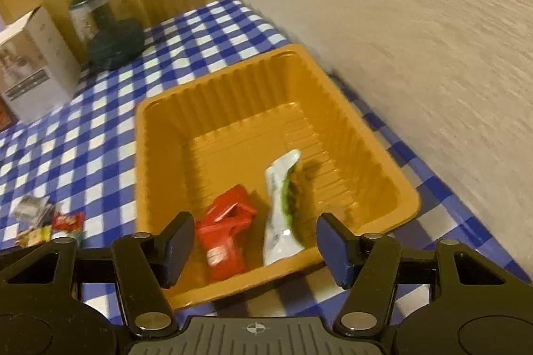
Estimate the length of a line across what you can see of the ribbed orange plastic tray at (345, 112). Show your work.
Real size ≈ 22.0 cm
Opposite edges: (135, 219), (370, 128)
Size in pixels = sqrt((370 - 135)^2 + (219 - 128)^2) = 252 px
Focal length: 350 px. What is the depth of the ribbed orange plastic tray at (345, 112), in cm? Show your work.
Depth = focal length * real size / size in pixels = 350 * 22.0 / 252 = 30.6 cm
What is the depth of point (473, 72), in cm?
21.6
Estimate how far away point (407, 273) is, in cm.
8.3
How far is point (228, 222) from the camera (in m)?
0.31
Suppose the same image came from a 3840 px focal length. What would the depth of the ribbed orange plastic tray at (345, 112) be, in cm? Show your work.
Depth = focal length * real size / size in pixels = 3840 * 22.0 / 252 = 335.2 cm
